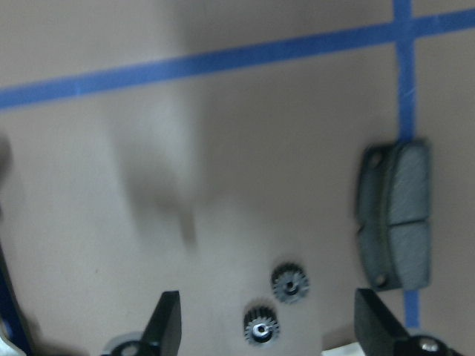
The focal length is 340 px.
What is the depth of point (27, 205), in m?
0.189
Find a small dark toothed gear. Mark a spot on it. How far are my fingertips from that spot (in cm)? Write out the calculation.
Where the fingertips would meet: pixel (266, 302), depth ≈ 16.0 cm
Small dark toothed gear: pixel (289, 279), depth ≈ 20.1 cm
Forward = object depth - fingertip depth = 20.1 - 16.0 = 4.1 cm
Right of the fingertips ≈ 1.7 cm
Down from the fingertips ≈ 0.1 cm
Total distance = √(forward² + right² + down²) = √(4.1² + 1.7² + 0.1²) = 4.4 cm
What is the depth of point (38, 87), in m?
0.175
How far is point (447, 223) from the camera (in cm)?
20.9
